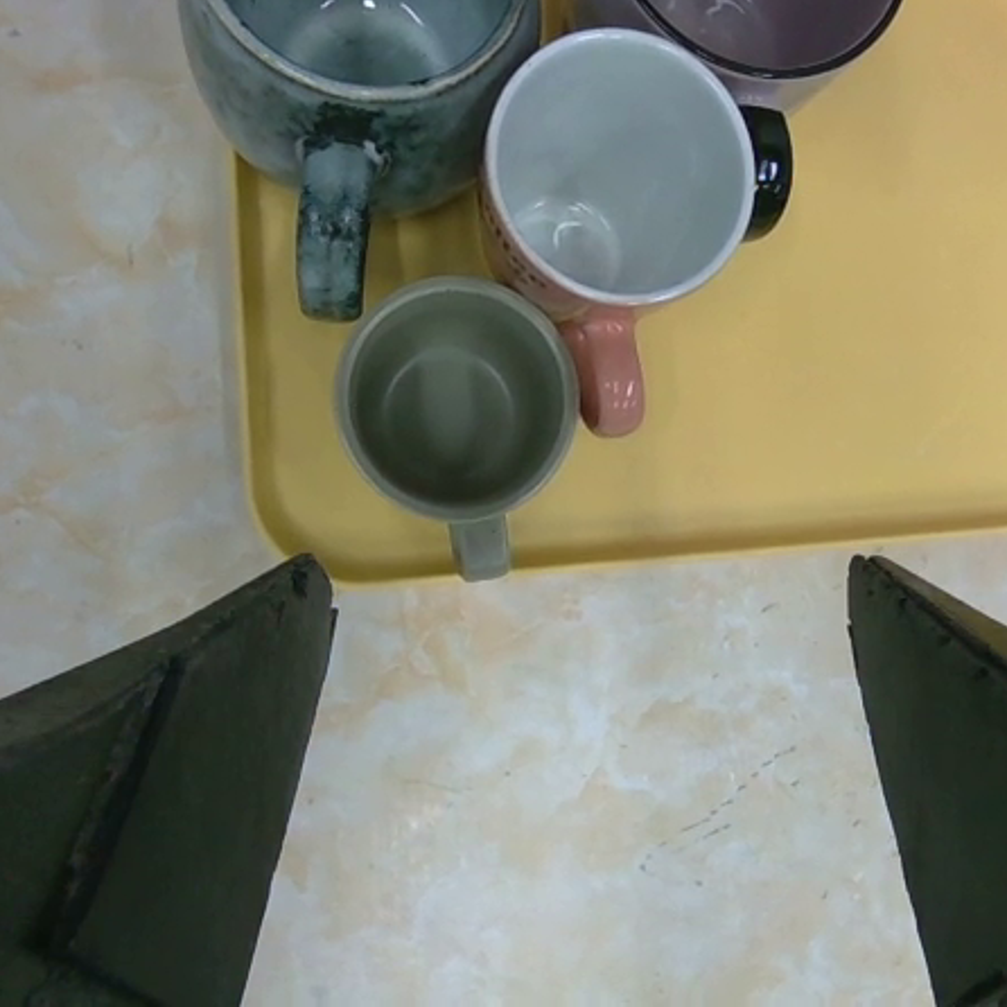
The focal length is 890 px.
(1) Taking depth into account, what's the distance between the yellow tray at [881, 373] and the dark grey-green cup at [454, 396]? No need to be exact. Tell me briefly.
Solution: It comes to 156 millimeters.
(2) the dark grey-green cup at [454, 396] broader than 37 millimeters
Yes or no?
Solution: yes
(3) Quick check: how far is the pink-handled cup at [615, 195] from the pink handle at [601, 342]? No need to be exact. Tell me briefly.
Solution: 73 millimeters or so.
